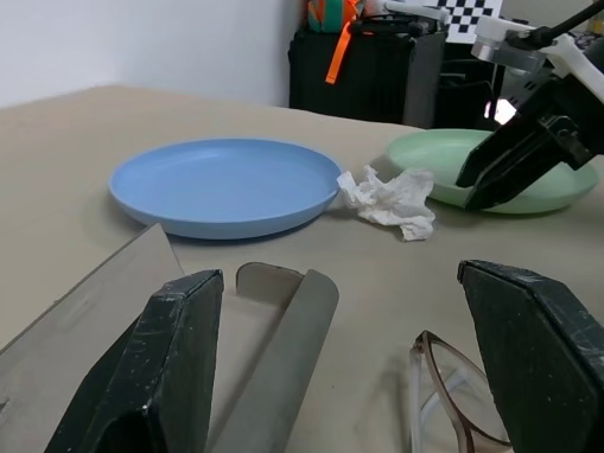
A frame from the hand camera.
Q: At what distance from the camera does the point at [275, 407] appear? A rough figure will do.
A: 17 centimeters
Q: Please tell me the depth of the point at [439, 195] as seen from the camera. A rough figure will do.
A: 39 centimeters
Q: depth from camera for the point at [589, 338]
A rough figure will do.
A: 7 centimeters
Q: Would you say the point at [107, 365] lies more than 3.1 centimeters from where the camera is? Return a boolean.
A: True
